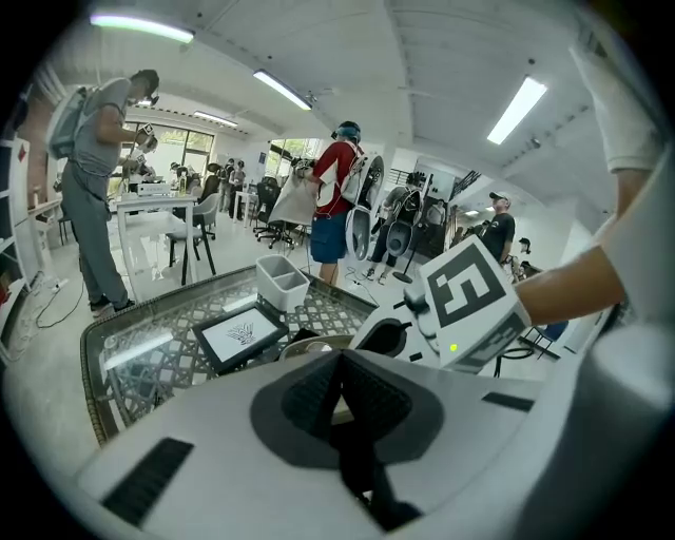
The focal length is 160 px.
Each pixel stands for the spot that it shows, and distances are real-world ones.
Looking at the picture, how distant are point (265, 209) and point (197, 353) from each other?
9.991 ft

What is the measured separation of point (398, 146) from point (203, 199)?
148.45 inches

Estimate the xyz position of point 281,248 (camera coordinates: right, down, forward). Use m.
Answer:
(-0.973, -0.384, 2.685)

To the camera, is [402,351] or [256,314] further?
[256,314]

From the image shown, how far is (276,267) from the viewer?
43.0 cm

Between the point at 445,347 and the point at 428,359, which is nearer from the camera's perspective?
the point at 445,347

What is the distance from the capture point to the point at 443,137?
2.125 metres

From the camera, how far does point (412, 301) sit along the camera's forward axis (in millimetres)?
139

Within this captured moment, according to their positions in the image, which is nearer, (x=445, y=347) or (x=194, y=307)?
(x=445, y=347)

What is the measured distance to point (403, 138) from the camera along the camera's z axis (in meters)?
2.634

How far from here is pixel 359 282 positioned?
2316 millimetres

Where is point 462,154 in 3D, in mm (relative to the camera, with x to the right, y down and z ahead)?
(2510, -2312, 2239)

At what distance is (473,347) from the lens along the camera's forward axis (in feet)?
0.250

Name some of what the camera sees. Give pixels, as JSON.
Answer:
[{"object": "glasses case", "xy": [313, 344]}]

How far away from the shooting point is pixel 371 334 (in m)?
0.188

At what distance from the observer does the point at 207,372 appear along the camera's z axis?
0.608ft

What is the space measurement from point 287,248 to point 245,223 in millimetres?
1558

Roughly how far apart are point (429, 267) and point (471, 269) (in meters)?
0.043
